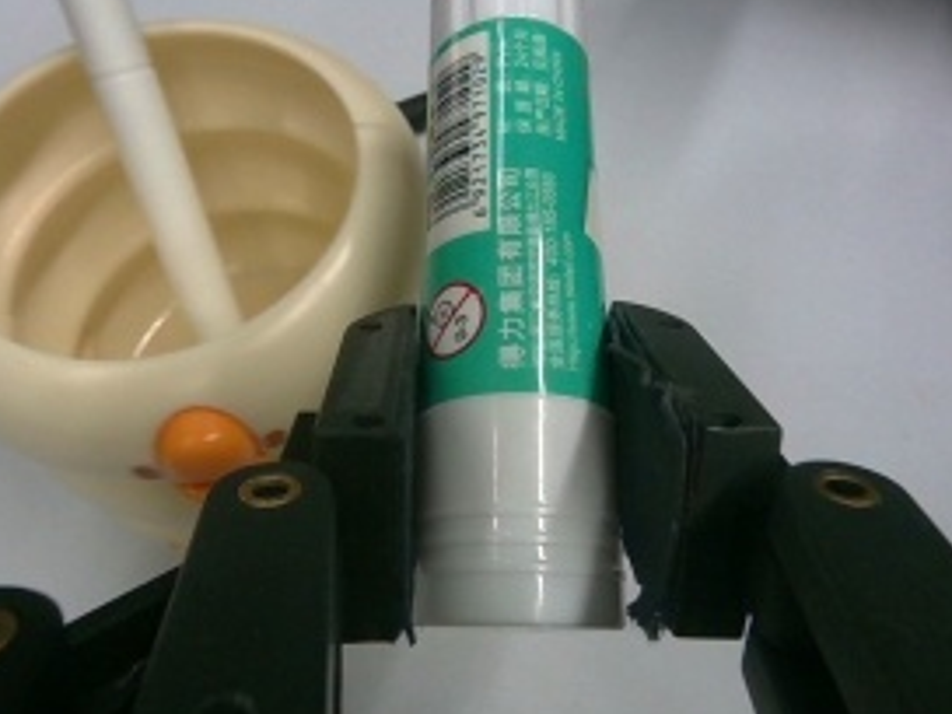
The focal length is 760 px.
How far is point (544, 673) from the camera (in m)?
0.191
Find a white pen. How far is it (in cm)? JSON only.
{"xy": [145, 134], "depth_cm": 15.3}
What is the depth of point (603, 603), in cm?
8.6
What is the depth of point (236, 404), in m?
0.125
